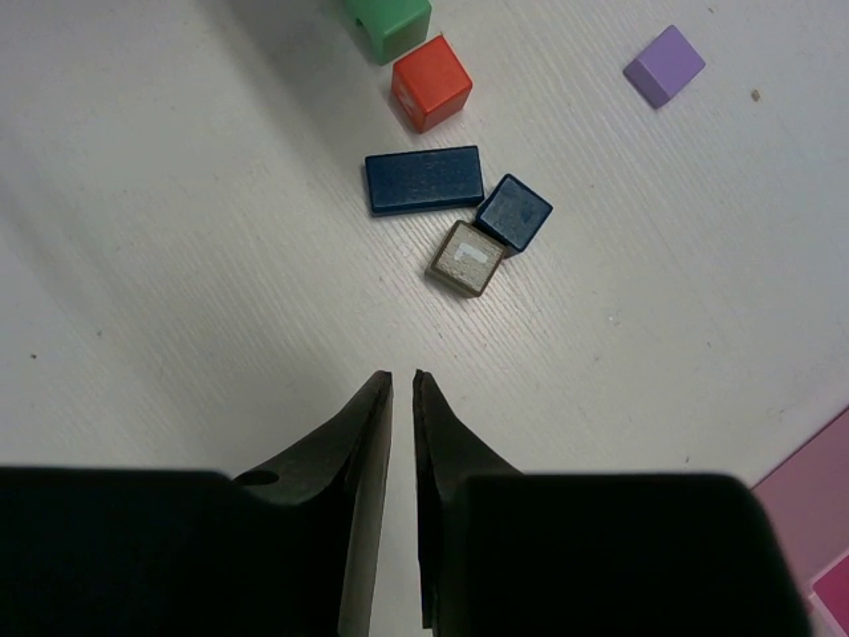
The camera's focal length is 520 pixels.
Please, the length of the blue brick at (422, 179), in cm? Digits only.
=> 5.9
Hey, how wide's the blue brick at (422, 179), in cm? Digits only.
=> 3.0
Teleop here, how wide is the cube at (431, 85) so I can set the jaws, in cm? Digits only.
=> 3.5
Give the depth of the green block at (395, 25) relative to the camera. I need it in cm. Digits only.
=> 25.1
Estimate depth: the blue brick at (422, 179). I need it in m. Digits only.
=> 0.270
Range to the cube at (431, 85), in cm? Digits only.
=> 25.3
